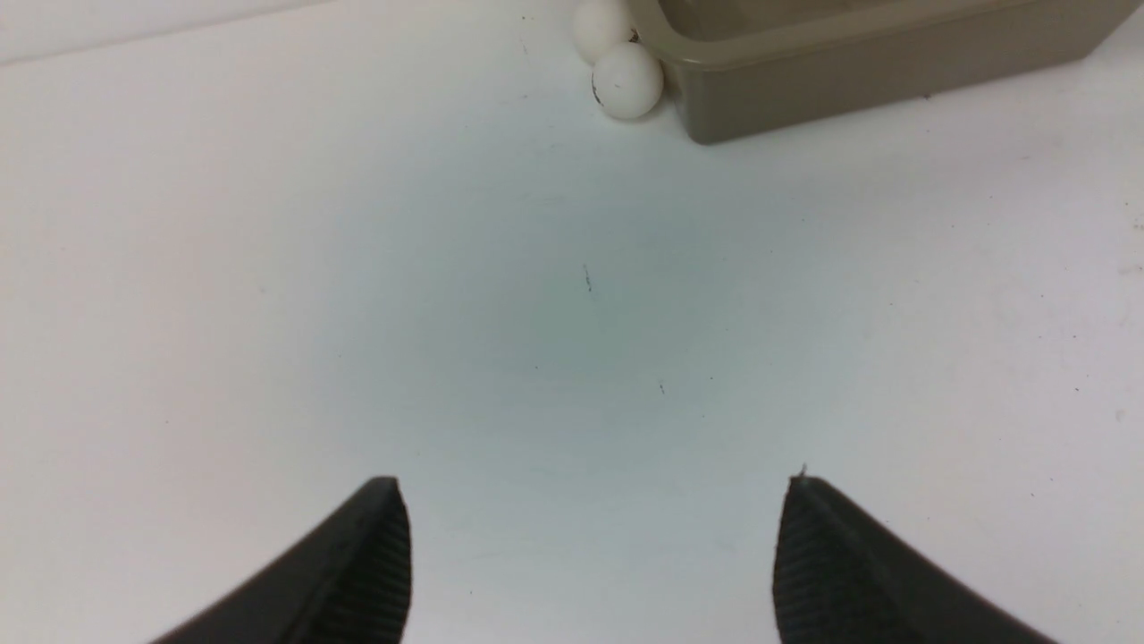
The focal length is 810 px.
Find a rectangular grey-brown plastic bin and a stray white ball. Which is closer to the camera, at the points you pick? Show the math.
Rectangular grey-brown plastic bin: at (776, 63), depth ≈ 37.6 cm
Stray white ball: at (626, 72), depth ≈ 42.8 cm
Compare the depths: 37.6 < 42.8
Closer: rectangular grey-brown plastic bin
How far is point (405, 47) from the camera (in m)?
0.50
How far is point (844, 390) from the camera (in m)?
0.37
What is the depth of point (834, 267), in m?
0.40
